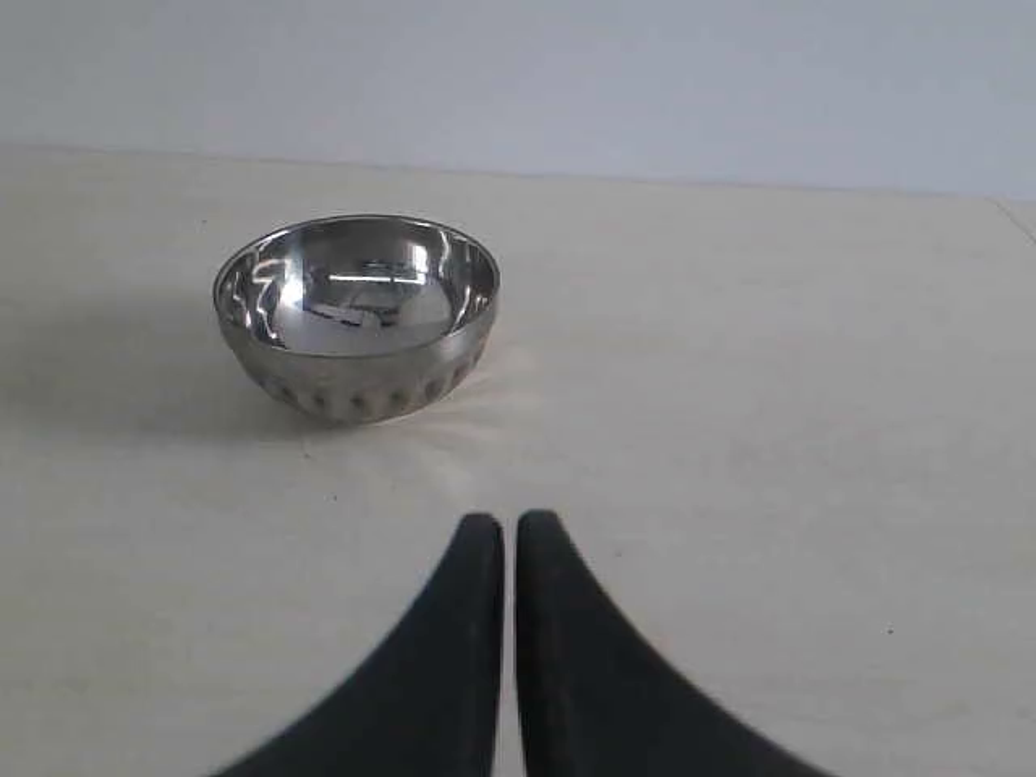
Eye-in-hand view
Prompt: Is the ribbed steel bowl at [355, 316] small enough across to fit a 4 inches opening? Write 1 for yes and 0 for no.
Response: 0

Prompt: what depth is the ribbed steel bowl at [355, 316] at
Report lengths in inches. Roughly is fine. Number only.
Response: 17

